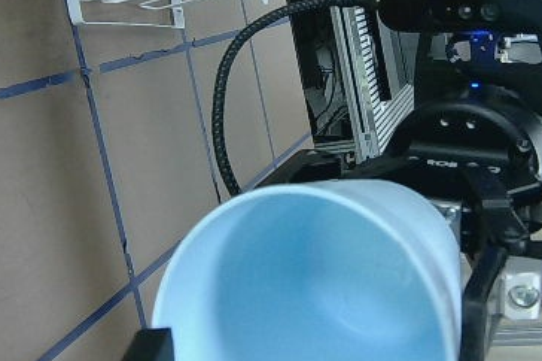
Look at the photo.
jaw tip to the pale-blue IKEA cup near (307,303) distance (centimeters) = 6.7
